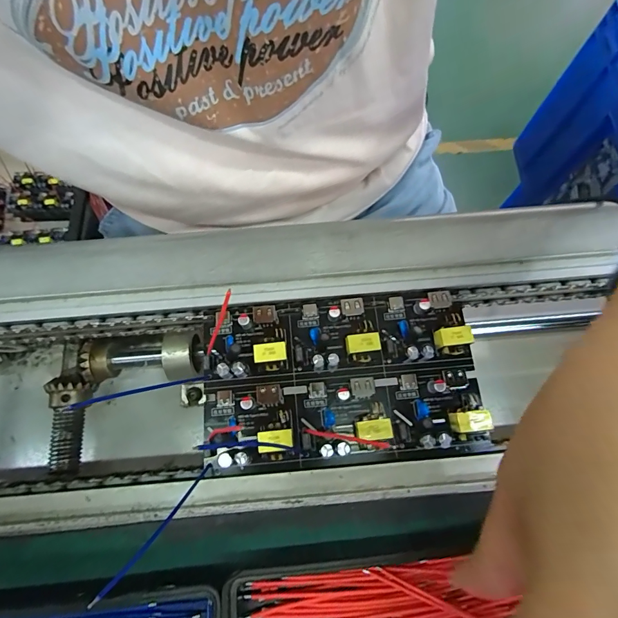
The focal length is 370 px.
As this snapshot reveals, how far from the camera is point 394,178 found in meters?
0.353

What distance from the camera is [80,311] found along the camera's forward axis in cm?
22.0

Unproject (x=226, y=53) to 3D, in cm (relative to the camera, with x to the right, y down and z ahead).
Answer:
(-4.1, -12.8, 18.5)

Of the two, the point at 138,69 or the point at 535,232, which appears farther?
the point at 535,232

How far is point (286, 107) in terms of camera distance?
0.211 m

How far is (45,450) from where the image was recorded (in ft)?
0.980

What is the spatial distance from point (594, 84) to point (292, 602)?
0.748 m

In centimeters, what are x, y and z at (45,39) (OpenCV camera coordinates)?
(-11.8, -12.0, 16.6)

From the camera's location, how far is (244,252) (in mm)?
222

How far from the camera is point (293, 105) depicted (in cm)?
21.2

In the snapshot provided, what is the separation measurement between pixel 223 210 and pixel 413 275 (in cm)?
16.3

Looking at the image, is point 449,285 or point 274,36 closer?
point 274,36

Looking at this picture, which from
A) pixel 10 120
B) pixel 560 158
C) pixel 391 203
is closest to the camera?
pixel 10 120

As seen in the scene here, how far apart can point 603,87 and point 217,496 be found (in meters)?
0.720

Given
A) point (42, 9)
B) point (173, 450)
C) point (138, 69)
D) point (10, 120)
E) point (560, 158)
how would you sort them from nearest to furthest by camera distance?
1. point (42, 9)
2. point (138, 69)
3. point (10, 120)
4. point (173, 450)
5. point (560, 158)

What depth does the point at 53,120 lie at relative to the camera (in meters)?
0.211

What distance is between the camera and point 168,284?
0.720 ft

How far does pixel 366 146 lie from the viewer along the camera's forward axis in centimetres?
27.8

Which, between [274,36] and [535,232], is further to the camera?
[535,232]

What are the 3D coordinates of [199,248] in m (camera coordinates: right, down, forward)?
(-0.065, -0.036, 0.223)

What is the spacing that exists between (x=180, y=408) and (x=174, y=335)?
0.070 metres

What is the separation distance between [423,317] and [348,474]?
0.100 meters

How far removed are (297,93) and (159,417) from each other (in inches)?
10.20
